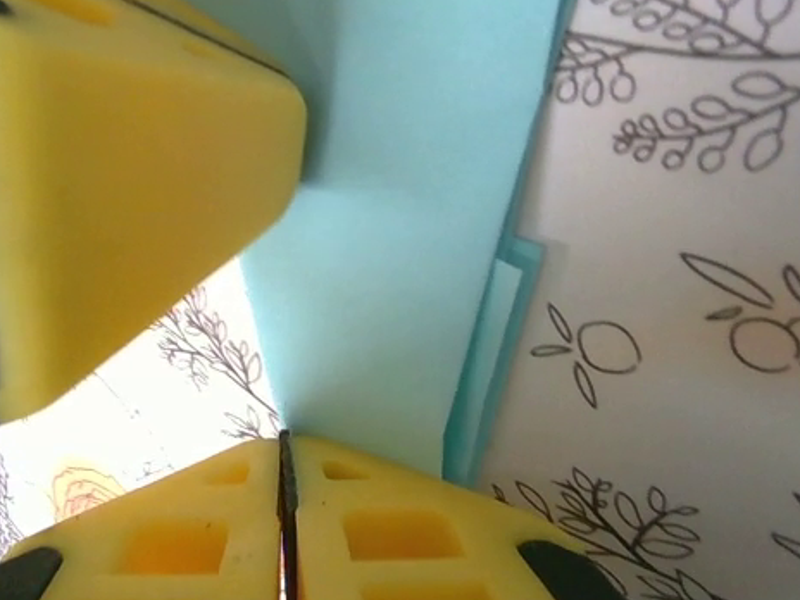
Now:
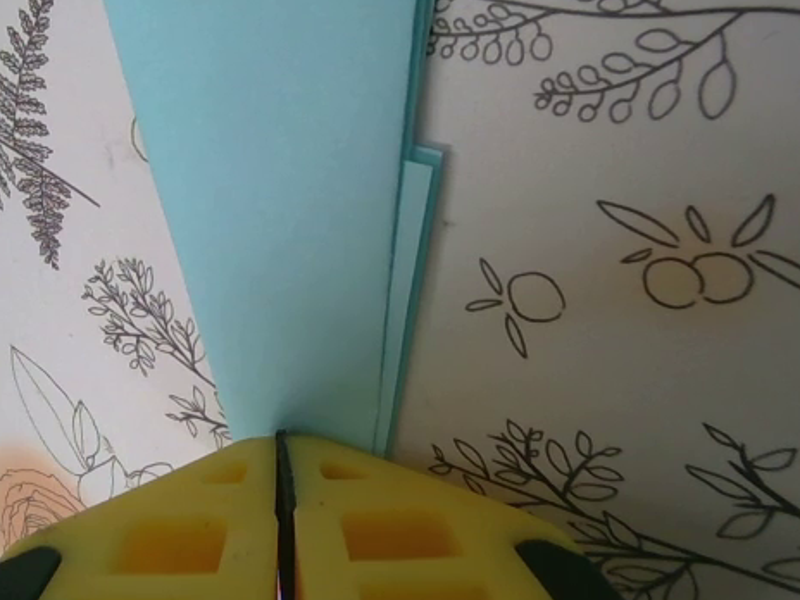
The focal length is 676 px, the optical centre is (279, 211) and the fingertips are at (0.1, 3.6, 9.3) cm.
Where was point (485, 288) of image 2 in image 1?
[553, 334]
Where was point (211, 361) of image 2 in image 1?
[272, 384]
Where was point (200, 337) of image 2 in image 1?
[256, 359]
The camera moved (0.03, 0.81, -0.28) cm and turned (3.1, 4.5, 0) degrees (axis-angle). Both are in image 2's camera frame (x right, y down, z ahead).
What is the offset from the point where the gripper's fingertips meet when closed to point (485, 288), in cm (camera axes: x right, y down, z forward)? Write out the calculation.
In image 1: (553, 334)
Lens distortion: small
Corrected for the turn = (553, 334) rotated by (-3.1, -4.5, 0) degrees = (496, 368)
Parallax in y = 368 - 288 = 80 px
Pixels from centre = 368 - 211 = 157 px
Depth = (focal length * move down - pixels from centre * move ahead) / parallax = (676 * 0.81 - 157 * (-0.28)) / 80 = (547.56 - (-43.96)) / 80 = 591.52 / 80 = 7.4 cm
Right of the camera = (x - centre x) * depth / focal length = (485 - 279) * 7.4 / 676 = 2.3 cm
Down from the camera = (y - centre y) * depth / focal length = (288 - 211) * 7.4 / 676 = 0.8 cm
From the fingertips = (right, down, depth) - fingertips = (2.3, 0.8, 7.4) - (0.1, 3.6, 9.3) = (2.2, -2.8, -1.9) cm
Between the fingers? no
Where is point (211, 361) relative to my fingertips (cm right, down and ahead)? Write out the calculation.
In image 1: (272, 384)
Lens distortion: small
Corrected for the turn = (272, 384) rotated by (-3.1, -4.5, 0) degrees = (218, 424)
Parallax in y = 424 - 361 = 63 px
Pixels from centre = 424 - 211 = 213 px
Depth = (focal length * move down - pixels from centre * move ahead) / parallax = (676 * 0.81 - 213 * (-0.28)) / 63 = (547.56 - (-59.64)) / 63 = 607.2 / 63 = 9.6 cm
Right of the camera = (x - centre x) * depth / focal length = (211 - 279) * 9.6 / 676 = -1.0 cm
Down from the camera = (y - centre y) * depth / focal length = (361 - 211) * 9.6 / 676 = 2.1 cm
From the fingertips = (right, down, depth) - fingertips = (-1.0, 2.1, 9.6) - (0.1, 3.6, 9.3) = (-1.1, -1.5, 0.3) cm
Between the fingers? maybe
